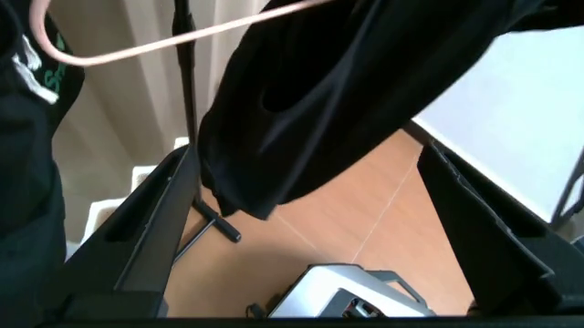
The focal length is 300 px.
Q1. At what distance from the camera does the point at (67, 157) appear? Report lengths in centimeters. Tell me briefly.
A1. Measured from the camera, the point at (67, 157) is 72.3 cm away.

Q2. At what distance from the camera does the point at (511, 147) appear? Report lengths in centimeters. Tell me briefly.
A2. Measured from the camera, the point at (511, 147) is 128.7 cm away.

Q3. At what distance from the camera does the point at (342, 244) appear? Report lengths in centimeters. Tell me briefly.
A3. Measured from the camera, the point at (342, 244) is 121.0 cm away.

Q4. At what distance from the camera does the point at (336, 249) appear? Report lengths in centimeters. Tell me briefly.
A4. Measured from the camera, the point at (336, 249) is 119.4 cm away.

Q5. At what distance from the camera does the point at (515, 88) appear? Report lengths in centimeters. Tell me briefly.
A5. Measured from the camera, the point at (515, 88) is 113.3 cm away.

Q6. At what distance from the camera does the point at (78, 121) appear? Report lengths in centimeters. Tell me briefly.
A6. Measured from the camera, the point at (78, 121) is 68.0 cm away.

